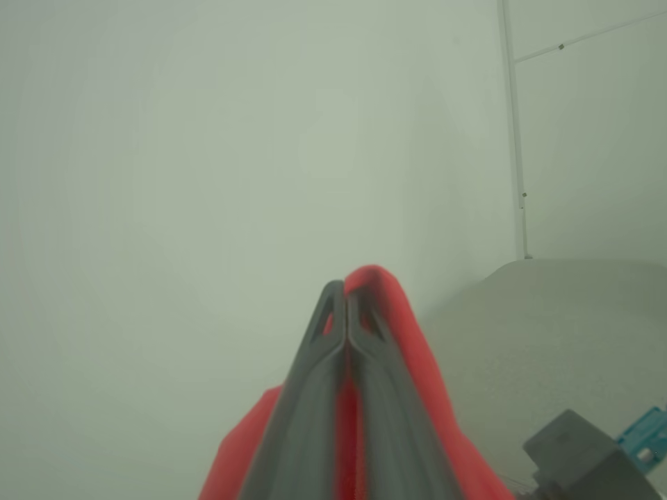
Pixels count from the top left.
Q1. Estimate the extra distance from the camera to the point at (472, 316) compared with the point at (188, 484).
(1) 10.5 inches (2) 6.9 inches
A1. (1)

Q2. Which has more distance from the camera: the point at (369, 249) or the point at (106, 337)?
(1) the point at (369, 249) (2) the point at (106, 337)
A2. (1)

Q3. closest to cam between the point at (485, 429) and the point at (503, 318)?
(1) the point at (503, 318) (2) the point at (485, 429)
A3. (2)

Q4. Checking: how far is the point at (32, 471) from my camera right now?
(1) 34.9 inches (2) 16.4 inches
A4. (2)

Q5. What distance is there between the point at (32, 471) and the point at (472, 316)?
(1) 16.1 inches (2) 33.7 inches
A5. (2)

Q6. What distance separates the point at (369, 249) from the point at (485, 429)?
(1) 92.7 inches (2) 20.4 inches (3) 197.5 inches (4) 43.5 inches
A6. (2)

Q7. How much is the distance from the point at (106, 337) to the point at (188, 484)?
(1) 11.6 inches (2) 18.4 inches
A7. (1)

